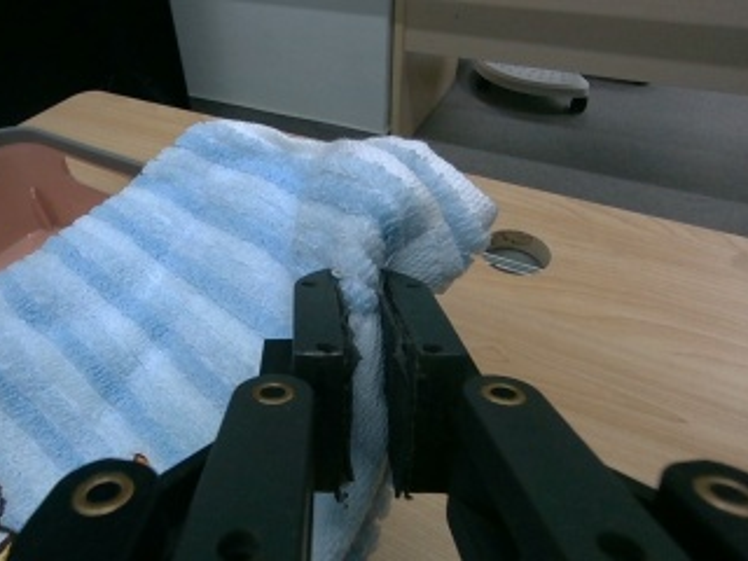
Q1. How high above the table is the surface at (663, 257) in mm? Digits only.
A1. 0

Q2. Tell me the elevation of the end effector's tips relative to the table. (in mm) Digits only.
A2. 167

